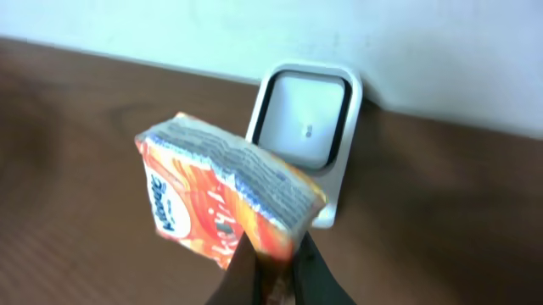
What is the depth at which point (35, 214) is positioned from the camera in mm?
313

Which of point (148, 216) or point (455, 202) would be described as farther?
point (148, 216)

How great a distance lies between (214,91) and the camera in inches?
14.24

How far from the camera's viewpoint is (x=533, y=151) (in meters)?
0.254

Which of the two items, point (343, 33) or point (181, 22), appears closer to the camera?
point (343, 33)

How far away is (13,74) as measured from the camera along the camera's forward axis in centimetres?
47.2

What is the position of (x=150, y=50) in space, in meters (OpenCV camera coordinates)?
(-0.165, -0.141, 0.382)

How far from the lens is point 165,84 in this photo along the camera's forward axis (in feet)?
1.272

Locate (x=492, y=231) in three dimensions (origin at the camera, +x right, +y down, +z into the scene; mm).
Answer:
(186, 67, 226)

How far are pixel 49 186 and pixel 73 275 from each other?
124mm

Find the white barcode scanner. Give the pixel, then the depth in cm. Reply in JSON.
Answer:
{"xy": [307, 127], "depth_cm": 21.6}

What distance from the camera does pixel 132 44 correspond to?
0.389m

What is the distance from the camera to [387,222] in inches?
9.63

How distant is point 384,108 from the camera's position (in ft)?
0.970

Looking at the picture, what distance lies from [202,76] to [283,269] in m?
0.352

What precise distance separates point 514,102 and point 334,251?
19.5 centimetres

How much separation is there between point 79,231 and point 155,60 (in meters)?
0.247

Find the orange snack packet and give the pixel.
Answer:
(222, 199)

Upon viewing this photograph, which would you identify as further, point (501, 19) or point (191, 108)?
point (191, 108)
